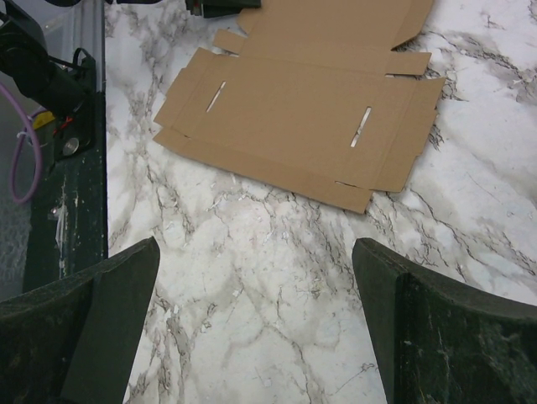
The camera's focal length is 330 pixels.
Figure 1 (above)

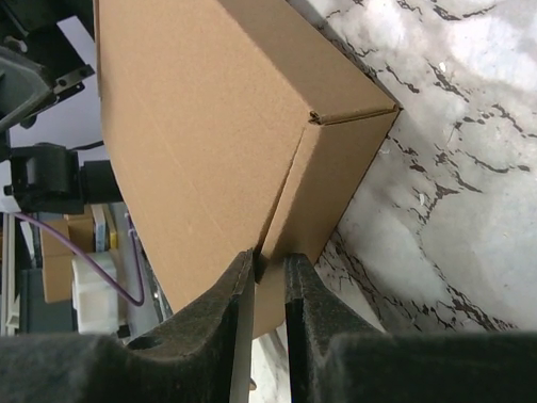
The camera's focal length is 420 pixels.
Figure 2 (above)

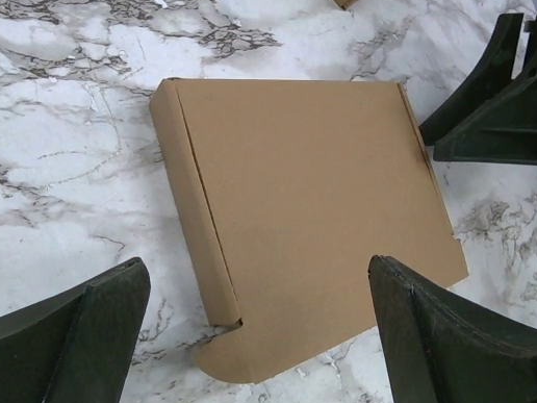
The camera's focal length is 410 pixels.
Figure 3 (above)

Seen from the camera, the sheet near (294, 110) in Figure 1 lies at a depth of fifteen inches.
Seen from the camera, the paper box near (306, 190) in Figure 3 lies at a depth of ten inches.
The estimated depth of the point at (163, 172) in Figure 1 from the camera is sixteen inches.
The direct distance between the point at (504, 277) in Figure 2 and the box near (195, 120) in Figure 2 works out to five inches.
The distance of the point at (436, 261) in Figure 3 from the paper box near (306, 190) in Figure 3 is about five inches.
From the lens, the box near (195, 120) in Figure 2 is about six inches away.
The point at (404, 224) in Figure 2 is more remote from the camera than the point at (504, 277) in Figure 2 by one inch.
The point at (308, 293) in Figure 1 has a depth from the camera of twelve inches.
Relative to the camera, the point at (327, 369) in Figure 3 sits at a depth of ten inches.
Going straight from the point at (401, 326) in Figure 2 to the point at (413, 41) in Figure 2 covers three inches.
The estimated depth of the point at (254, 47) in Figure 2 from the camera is five inches.
